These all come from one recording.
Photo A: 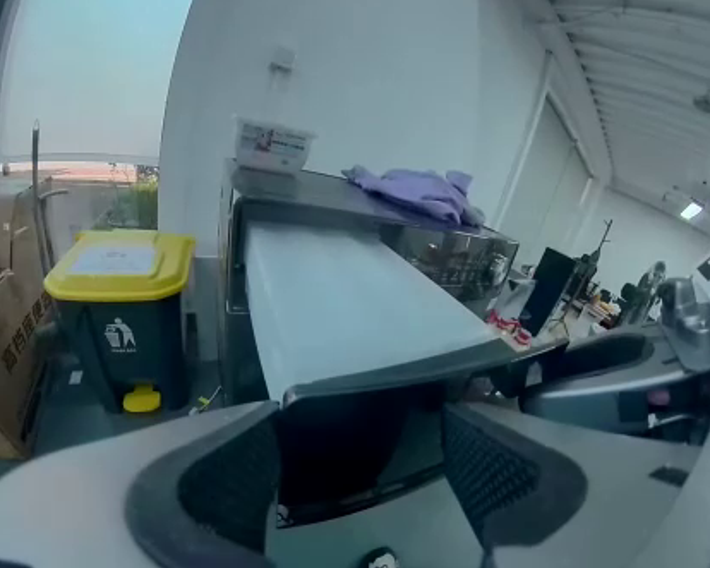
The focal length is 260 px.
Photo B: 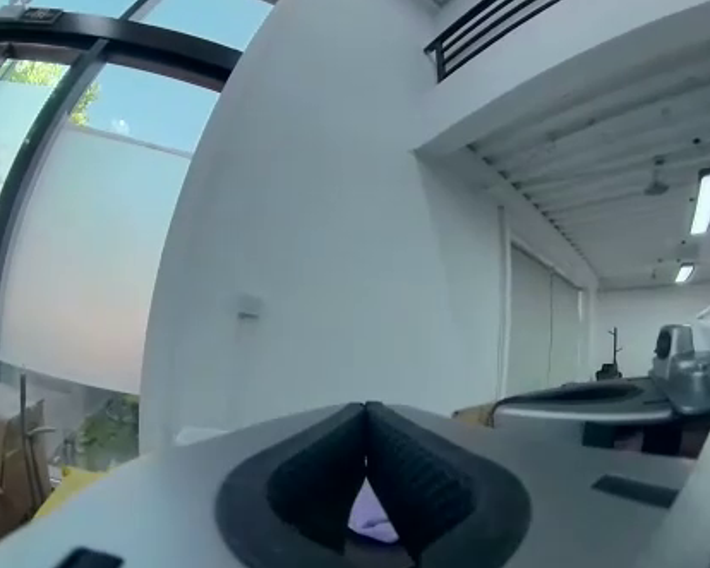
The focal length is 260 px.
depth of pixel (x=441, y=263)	1586 millimetres
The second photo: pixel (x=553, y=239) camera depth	2742 millimetres
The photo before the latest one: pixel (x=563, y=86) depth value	1703 millimetres
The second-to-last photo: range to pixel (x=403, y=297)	160 millimetres
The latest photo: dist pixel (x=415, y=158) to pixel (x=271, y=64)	1026 millimetres
